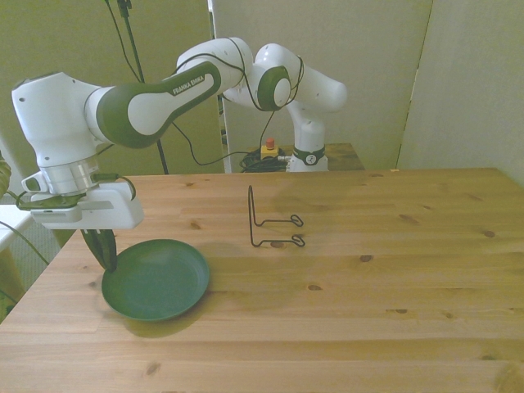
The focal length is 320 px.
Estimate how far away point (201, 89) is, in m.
0.582
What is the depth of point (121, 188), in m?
0.519
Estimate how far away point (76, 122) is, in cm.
49.2
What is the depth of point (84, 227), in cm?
57.0
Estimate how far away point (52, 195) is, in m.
0.537
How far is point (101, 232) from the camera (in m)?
0.565
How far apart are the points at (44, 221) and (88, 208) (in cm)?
10.8
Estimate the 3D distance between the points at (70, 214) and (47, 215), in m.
0.052
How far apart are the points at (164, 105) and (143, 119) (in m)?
0.049
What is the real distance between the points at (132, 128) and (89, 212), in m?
0.177
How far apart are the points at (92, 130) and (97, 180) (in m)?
0.081
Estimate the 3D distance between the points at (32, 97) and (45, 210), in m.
0.208
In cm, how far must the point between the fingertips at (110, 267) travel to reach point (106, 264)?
1.9
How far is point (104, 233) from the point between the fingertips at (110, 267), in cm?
8.2
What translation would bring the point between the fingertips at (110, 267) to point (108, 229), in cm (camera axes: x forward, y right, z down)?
-3.5, 1.4, -7.6
